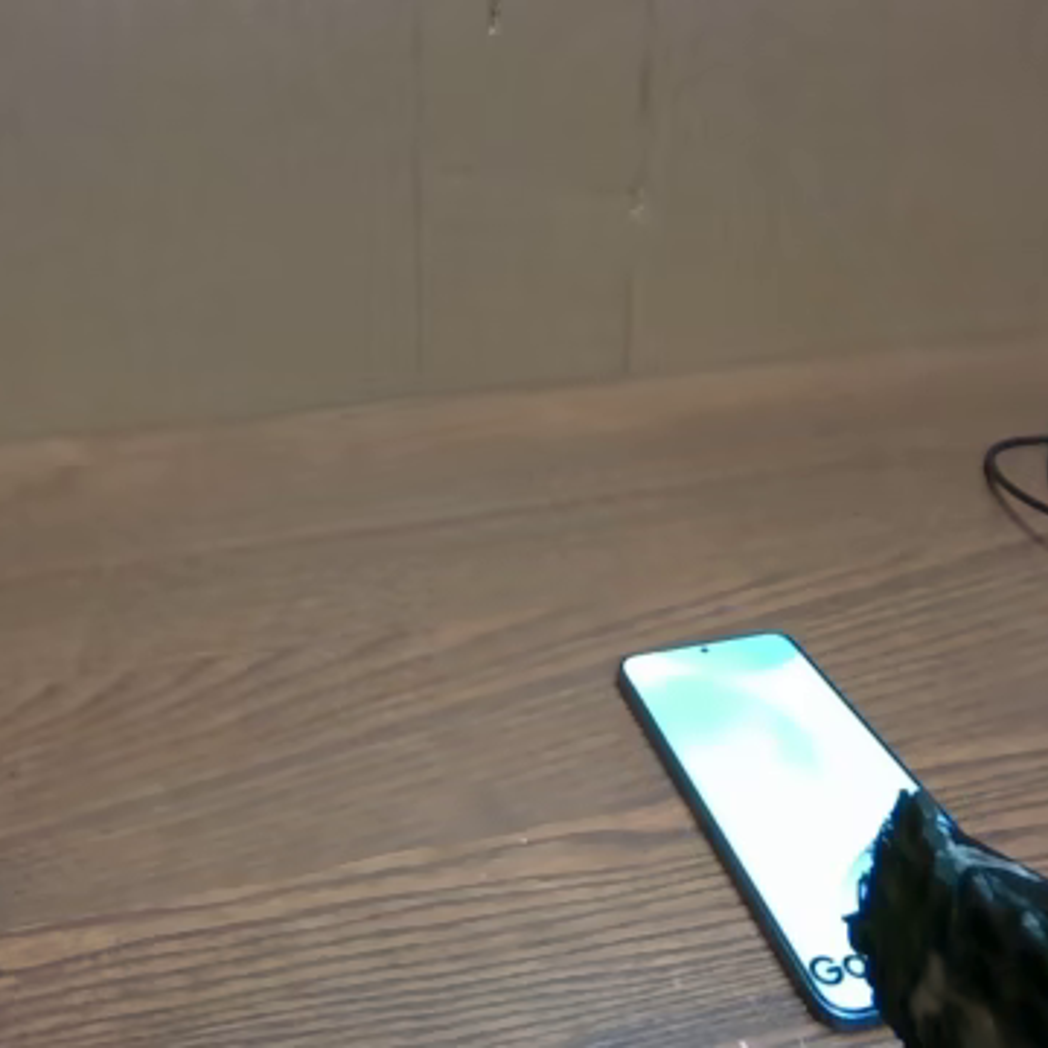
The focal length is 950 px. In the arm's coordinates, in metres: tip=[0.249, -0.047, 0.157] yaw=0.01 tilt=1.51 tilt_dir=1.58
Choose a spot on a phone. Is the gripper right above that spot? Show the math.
Phone: pixel (767, 772)
Where the gripper would land: below the picture
Gap right in the picture ≈ 0.113 m
Gap up in the picture ≈ 0.172 m
Picture right, in the arm's axes = (cos(yaw), sin(yaw)) = (cos(0.01), sin(0.01)) = (1.000, 0.010)
Picture up, in the arm's axes = (-sin(yaw), cos(yaw)) = (-0.010, 1.000)
Move = gap right × picture right + gap up × picture up = 0.113 × (1.000, 0.010) + 0.172 × (-0.010, 1.000) = (0.111, 0.173) m
Target = tip + move = (0.249, -0.047) + (0.111, 0.173) = (0.360, 0.126) m
Distance to move = √(0.111² + 0.173²) = 0.206 m
Lined up (within 0.02 m)? 0.206 ≥ 0.02, so no
